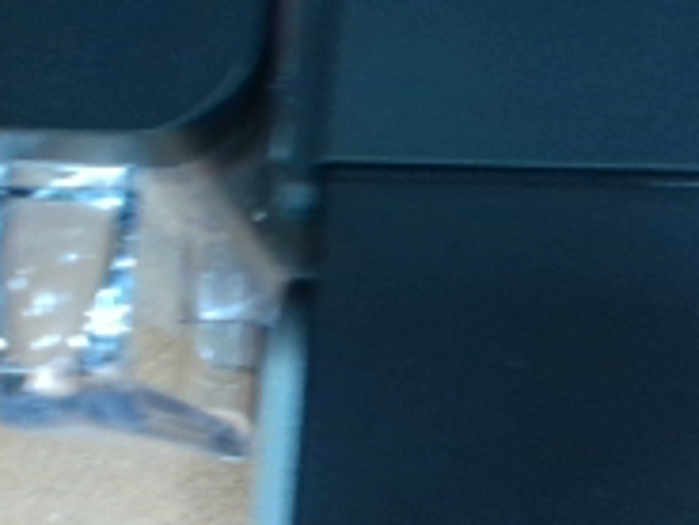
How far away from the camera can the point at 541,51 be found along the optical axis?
171mm

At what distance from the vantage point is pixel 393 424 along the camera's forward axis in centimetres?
16.0

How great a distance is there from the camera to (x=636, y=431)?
15.7 centimetres

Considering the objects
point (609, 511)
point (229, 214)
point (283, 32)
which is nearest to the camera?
point (609, 511)

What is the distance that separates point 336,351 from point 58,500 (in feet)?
1.101

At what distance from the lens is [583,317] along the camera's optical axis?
16.1 cm

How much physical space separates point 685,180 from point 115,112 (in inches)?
3.28

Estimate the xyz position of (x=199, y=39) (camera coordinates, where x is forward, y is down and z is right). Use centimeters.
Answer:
(17.5, -3.3, -2.3)

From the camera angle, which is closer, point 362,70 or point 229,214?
point 362,70

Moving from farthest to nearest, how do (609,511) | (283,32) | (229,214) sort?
(229,214), (283,32), (609,511)

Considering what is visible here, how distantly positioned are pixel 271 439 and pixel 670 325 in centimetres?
5.7

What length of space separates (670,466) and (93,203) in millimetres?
104

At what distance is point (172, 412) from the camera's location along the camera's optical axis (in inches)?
9.47

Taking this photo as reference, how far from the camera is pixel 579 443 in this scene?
0.157m

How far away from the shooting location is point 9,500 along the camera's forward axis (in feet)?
1.539

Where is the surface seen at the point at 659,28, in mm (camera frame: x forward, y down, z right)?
(170, -34, 45)

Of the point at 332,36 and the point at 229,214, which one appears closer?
the point at 332,36

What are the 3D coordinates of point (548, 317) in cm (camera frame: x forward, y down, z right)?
(16.2, 0.8, 2.8)

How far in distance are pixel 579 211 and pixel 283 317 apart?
0.045 m

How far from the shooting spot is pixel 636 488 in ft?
0.510

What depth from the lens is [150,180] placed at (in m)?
0.194
